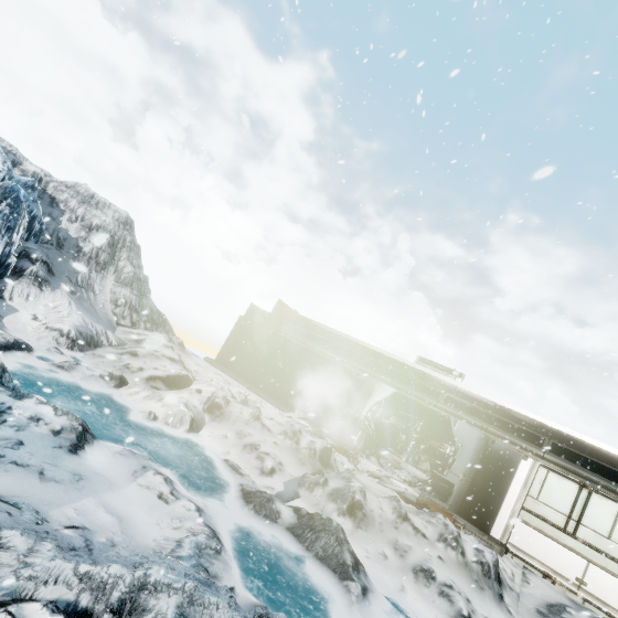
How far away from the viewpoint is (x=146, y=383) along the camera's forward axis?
1061 cm

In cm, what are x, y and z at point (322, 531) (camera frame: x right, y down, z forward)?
(26, 429, 657)

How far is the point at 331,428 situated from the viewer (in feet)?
46.9

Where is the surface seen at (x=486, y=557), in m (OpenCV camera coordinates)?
(4.09, 5.78, 7.83)

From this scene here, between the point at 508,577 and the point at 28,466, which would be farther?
the point at 508,577

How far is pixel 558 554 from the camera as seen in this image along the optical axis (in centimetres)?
952

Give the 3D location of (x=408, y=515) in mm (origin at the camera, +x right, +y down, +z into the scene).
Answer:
(2455, 5119, 8411)

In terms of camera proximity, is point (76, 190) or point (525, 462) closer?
point (525, 462)

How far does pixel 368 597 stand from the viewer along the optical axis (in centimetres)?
578

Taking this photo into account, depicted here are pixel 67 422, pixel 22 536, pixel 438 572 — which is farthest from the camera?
pixel 438 572

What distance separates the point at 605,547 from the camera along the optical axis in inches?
361

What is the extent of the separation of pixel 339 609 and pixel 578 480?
878 centimetres

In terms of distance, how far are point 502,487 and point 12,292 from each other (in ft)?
55.6

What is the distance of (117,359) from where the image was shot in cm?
1145

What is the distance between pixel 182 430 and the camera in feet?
29.6

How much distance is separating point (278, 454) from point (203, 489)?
2.81 meters

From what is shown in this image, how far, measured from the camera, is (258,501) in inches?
272

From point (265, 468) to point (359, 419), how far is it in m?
5.62

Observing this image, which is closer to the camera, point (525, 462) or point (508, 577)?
point (508, 577)

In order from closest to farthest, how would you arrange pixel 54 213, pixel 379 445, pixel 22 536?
pixel 22 536
pixel 54 213
pixel 379 445

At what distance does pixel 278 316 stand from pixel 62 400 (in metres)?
13.3

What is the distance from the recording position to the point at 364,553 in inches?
283

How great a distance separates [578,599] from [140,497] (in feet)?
37.9
